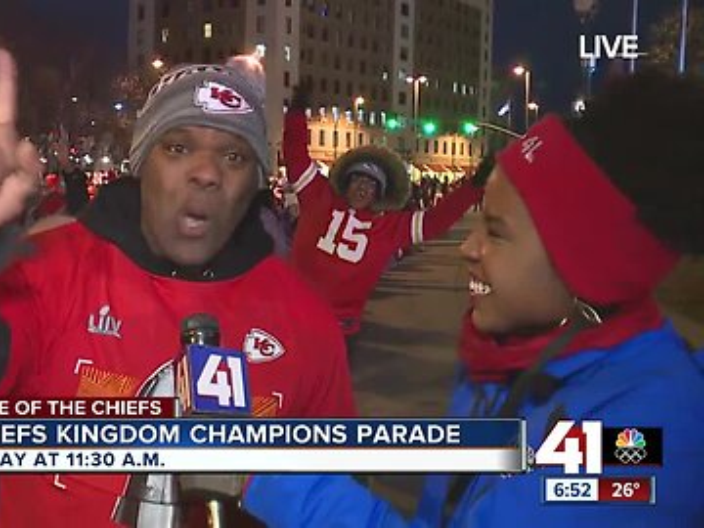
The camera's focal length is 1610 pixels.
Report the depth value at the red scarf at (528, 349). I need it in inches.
The depth is 66.6 inches.
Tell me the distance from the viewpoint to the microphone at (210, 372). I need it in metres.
About 1.735 metres.
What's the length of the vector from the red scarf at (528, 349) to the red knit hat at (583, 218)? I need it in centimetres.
That's roughly 15.1 centimetres.
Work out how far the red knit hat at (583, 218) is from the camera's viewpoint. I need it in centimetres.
The depth is 164.5 centimetres.
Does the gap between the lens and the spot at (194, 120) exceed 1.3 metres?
yes
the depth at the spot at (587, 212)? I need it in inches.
About 64.7 inches.
